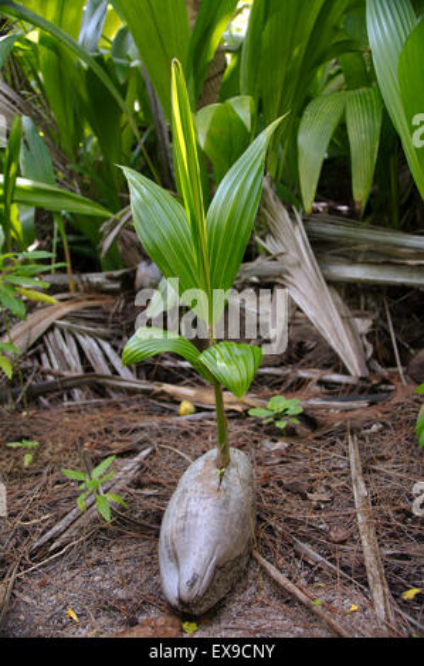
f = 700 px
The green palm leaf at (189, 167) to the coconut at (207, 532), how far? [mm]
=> 508 millimetres
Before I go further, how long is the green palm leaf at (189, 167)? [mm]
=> 314 millimetres
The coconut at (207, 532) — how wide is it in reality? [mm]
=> 132 millimetres
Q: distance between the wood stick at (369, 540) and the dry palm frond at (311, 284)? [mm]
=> 677 millimetres
